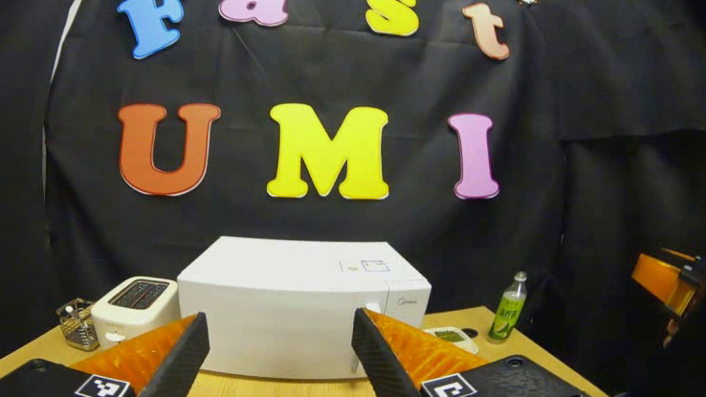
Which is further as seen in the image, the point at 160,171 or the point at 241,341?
the point at 160,171

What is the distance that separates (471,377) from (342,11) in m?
1.045

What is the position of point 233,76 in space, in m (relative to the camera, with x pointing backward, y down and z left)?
(-0.758, -0.400, 0.326)

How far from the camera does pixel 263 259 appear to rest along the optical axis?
0.536 metres

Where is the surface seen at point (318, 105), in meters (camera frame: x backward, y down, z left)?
(-0.827, -0.298, 0.092)

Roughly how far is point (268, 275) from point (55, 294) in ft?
2.616

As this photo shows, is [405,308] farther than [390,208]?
No

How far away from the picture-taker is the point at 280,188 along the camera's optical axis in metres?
0.805

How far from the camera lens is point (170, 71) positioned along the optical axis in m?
0.699

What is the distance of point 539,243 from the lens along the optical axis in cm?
95.6

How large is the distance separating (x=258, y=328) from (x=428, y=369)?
41.0 cm

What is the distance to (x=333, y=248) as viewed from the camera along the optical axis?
64.9cm

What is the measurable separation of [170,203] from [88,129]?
1.224 ft

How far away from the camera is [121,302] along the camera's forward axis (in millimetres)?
396

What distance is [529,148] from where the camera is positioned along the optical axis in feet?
3.066

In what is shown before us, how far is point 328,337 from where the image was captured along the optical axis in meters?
0.448

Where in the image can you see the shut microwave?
[289, 309]

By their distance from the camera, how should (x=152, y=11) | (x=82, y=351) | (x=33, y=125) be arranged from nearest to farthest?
(x=82, y=351) < (x=33, y=125) < (x=152, y=11)
